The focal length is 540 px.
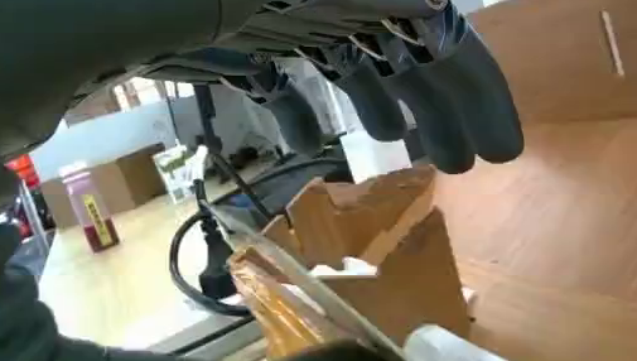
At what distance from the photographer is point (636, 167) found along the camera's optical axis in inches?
6.86

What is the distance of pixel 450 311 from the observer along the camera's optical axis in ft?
0.563

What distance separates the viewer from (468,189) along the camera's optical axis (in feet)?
0.817

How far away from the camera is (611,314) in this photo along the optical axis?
137 millimetres

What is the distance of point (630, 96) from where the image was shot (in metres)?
0.190

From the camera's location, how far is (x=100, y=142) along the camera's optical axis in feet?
4.902

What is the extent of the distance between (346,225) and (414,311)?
0.102 m

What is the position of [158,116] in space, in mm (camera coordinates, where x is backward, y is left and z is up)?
(-1540, 427, 175)

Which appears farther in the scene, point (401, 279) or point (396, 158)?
point (396, 158)

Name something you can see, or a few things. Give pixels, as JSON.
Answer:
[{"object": "card", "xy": [336, 303]}]

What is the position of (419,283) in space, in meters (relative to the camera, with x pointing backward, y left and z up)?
(-0.167, -0.032, -0.032)

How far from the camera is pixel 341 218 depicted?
26.5 cm

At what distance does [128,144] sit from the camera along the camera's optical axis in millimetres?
1511

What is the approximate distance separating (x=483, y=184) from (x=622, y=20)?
0.094 metres

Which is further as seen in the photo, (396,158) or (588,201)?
(396,158)

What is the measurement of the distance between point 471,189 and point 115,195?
1205 mm

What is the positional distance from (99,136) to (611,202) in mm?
1487
